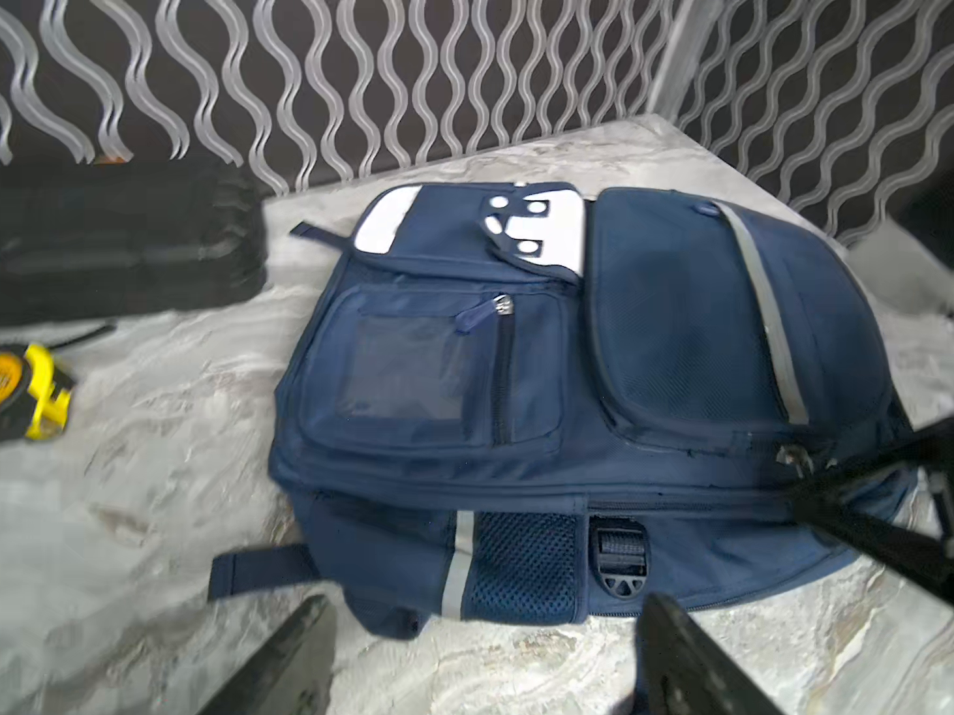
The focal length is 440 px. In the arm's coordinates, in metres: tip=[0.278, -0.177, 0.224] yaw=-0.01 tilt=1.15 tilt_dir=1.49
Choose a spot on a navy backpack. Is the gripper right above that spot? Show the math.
Navy backpack: at (569, 384)
Where the gripper would land: (445, 705)
Gap right in the image ~ 0.063 m
Gap up in the image ~ 0.151 m
Image right, in the arm's axes = (cos(yaw), sin(yaw)) = (cos(-0.01), sin(-0.01)) = (1.000, -0.010)
Image up, in the arm's axes = (-sin(yaw), cos(yaw)) = (0.010, 1.000)
Move = gap right * image right + gap up * image up = 0.063 * (1.000, -0.010) + 0.151 * (0.010, 1.000) = (0.065, 0.150) m
Goal = tip + move = (0.278, -0.177) + (0.065, 0.150) = (0.343, -0.027) m
Distance to move = sqrt(0.065**2 + 0.150**2) = 0.163 m
Lined up (within 0.02 m)? 0.163 >= 0.02, so no
